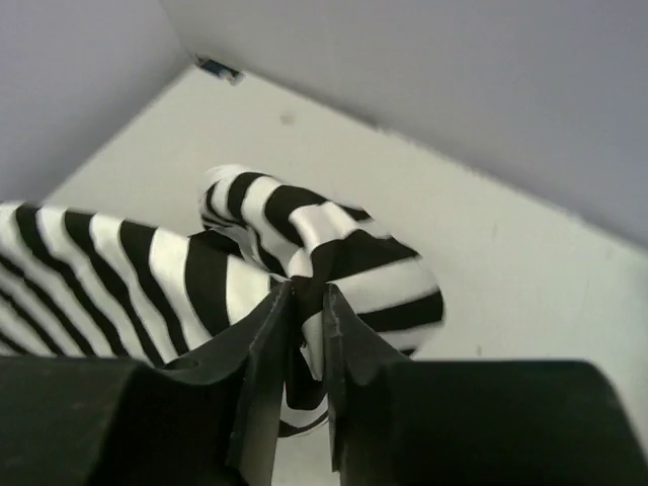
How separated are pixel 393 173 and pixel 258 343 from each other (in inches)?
20.88

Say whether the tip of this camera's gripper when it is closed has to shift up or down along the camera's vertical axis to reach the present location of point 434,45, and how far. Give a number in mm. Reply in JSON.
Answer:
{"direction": "up", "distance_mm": 252}

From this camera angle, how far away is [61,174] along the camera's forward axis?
743 mm

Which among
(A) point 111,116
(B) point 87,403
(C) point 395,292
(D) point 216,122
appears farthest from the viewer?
(A) point 111,116

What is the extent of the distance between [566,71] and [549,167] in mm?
133

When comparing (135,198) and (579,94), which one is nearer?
(579,94)

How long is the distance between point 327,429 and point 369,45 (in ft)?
1.573

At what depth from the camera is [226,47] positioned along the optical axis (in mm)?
741

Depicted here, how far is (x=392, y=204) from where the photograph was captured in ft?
1.851

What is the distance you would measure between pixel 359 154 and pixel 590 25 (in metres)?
0.329

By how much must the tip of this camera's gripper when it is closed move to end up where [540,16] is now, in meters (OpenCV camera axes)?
(0.204, -0.229, 0.209)

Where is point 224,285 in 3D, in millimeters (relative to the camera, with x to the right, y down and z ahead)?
(-49, 18, 195)

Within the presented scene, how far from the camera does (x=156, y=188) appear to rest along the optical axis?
25.71 inches

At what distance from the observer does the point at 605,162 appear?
43.0cm

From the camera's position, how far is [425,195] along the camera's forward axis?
1.842 ft

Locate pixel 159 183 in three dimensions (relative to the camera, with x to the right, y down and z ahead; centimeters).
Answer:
(-27.5, -10.9, 65.8)

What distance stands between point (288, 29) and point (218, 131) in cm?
20.5

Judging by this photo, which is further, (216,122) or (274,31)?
(216,122)

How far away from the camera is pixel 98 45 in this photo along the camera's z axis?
27.05 inches

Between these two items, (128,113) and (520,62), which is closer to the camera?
(520,62)

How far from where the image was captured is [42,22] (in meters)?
0.610

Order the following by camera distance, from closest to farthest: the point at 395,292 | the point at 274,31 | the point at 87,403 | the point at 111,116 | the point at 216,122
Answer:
the point at 87,403 → the point at 395,292 → the point at 274,31 → the point at 216,122 → the point at 111,116

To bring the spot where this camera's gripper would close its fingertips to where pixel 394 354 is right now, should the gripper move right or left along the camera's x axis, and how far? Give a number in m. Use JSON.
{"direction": "right", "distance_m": 0.021}

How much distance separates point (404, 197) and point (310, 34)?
0.899 ft

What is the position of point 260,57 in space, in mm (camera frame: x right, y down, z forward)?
(-112, -339, 697)

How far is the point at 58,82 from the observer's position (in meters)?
0.665

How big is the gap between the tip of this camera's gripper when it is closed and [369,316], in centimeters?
2.9
